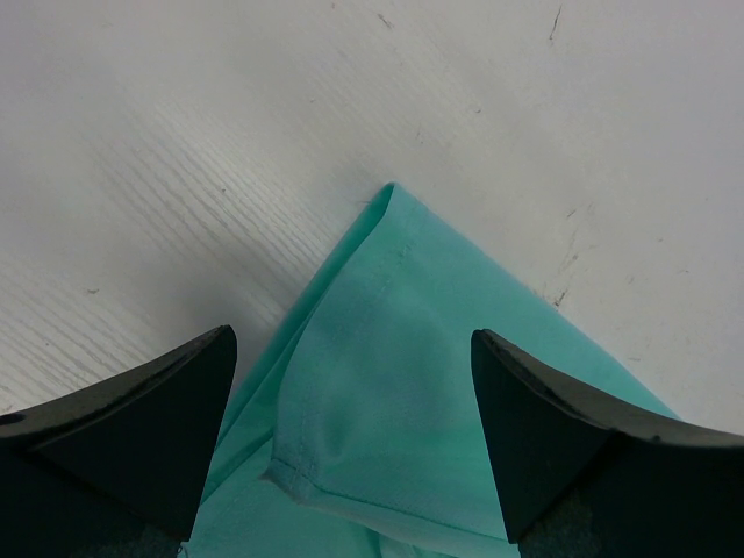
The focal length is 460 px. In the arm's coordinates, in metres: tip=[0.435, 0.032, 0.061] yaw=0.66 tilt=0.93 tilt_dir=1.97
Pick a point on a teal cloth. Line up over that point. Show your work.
Teal cloth: pixel (350, 453)
Spot straight below the gripper: (327, 326)
Offset right in the image ≈ 0.009 m
Offset up in the image ≈ -0.052 m
Image right, in the arm's axes = (cos(yaw), sin(yaw)) = (cos(0.66), sin(0.66)) = (0.790, 0.613)
Image up, in the arm's axes = (-sin(yaw), cos(yaw)) = (-0.613, 0.790)
Move = offset right × image right + offset up × image up = 0.009 × (0.790, 0.613) + (-0.052) × (-0.613, 0.790) = (0.039, -0.036) m
New position = tip + move = (0.435, 0.032) + (0.039, -0.036) = (0.474, -0.004) m
Length of the move = √(0.039² + (-0.036)²) = 0.053 m
Lined up before the move (within 0.02 m)? 0.053 ≥ 0.02, so no
